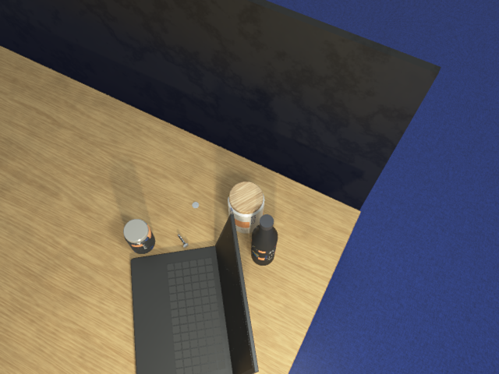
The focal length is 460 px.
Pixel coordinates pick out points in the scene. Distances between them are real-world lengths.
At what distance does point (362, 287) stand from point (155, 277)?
932mm

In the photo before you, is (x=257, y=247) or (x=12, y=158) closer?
(x=257, y=247)

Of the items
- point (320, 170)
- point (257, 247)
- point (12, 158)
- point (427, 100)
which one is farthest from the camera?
point (427, 100)

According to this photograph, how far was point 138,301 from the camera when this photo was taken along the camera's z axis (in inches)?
43.72

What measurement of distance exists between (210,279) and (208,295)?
0.040 meters

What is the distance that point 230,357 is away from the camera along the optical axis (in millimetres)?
1057

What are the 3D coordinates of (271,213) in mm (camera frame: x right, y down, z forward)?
(59, 69, 1227)

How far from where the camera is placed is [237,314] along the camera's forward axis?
38.38 inches

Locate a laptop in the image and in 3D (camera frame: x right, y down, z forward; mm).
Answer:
(193, 311), at (-133, 296, 1101)

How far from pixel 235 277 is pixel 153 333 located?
266 millimetres

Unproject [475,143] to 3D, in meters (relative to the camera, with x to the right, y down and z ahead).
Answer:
(1.005, -0.193, 2.055)

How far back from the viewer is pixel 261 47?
114.7cm

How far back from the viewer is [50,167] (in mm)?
1281

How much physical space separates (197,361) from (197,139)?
1.973ft

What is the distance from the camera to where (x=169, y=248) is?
1181mm

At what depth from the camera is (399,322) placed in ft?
5.622

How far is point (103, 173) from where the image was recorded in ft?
4.179

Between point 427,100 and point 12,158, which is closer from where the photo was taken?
point 12,158
